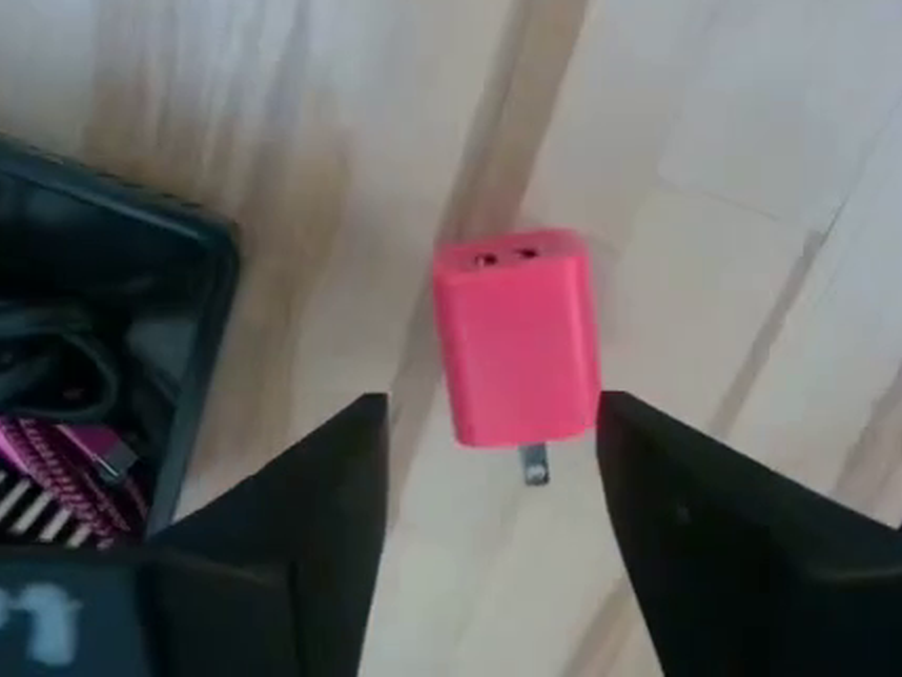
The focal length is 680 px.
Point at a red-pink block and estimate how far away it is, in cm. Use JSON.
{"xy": [511, 333], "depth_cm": 13.5}
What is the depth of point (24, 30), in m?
0.15
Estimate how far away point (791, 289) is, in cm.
16.7
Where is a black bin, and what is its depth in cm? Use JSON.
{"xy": [15, 341], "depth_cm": 13.7}
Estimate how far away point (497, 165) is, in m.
0.16
